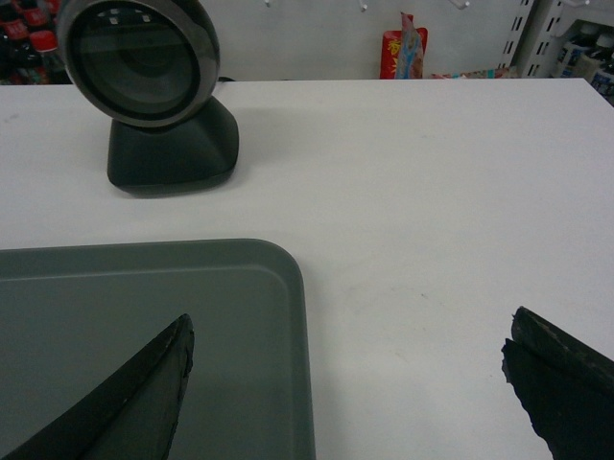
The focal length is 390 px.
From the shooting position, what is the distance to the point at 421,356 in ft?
0.677

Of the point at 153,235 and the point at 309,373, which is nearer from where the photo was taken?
the point at 309,373

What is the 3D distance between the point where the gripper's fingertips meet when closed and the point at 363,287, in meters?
0.137

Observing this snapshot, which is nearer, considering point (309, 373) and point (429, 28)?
point (309, 373)

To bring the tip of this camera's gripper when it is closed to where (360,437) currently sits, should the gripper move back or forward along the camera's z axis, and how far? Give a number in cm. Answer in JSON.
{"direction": "forward", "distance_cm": 7.8}

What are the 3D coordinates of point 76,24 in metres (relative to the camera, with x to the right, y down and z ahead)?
(-0.134, -0.121, 0.216)

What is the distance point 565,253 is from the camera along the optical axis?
0.258m

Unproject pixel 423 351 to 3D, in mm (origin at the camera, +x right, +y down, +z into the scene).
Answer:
(60, 62, 208)

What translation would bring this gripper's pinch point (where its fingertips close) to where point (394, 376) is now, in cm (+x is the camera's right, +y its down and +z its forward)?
(3.3, 4.9, 9.8)

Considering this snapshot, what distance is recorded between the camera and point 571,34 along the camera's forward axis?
32.58 inches

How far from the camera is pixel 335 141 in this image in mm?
342

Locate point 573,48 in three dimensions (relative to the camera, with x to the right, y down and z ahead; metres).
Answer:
(0.558, -0.408, 0.822)

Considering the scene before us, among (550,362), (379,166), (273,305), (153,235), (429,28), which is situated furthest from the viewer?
(429,28)

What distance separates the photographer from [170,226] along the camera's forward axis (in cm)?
27.3

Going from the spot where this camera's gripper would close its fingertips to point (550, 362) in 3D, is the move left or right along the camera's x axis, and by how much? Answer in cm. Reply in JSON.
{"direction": "right", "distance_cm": 4.2}

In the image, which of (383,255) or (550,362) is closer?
(550,362)

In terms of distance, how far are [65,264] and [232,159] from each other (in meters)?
0.133

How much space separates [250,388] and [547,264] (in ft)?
0.666

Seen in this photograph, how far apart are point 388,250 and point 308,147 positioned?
0.130m

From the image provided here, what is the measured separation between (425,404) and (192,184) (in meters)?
0.218

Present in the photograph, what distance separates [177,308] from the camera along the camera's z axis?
0.734ft

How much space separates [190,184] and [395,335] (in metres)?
0.186

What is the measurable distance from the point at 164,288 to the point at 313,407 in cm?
11.3

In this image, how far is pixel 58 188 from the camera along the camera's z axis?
11.95 inches

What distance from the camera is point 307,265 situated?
0.248 metres

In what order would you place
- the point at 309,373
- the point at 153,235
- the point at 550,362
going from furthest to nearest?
the point at 153,235 > the point at 309,373 > the point at 550,362

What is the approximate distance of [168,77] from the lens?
0.249m
